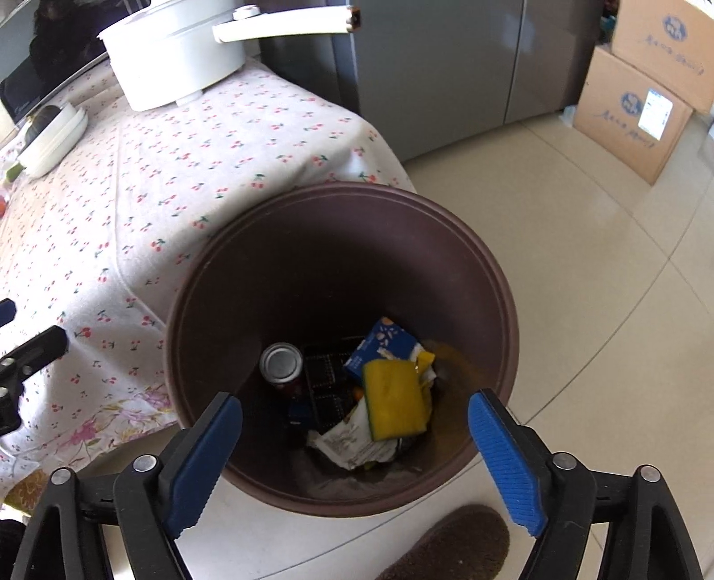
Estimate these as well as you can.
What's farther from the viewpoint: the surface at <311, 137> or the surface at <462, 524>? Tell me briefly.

Probably the surface at <462, 524>.

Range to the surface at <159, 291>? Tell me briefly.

Roughly 234 mm.

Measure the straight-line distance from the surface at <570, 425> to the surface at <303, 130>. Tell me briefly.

approx 540 mm

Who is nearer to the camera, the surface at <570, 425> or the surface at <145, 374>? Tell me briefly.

The surface at <145, 374> is the nearer one.

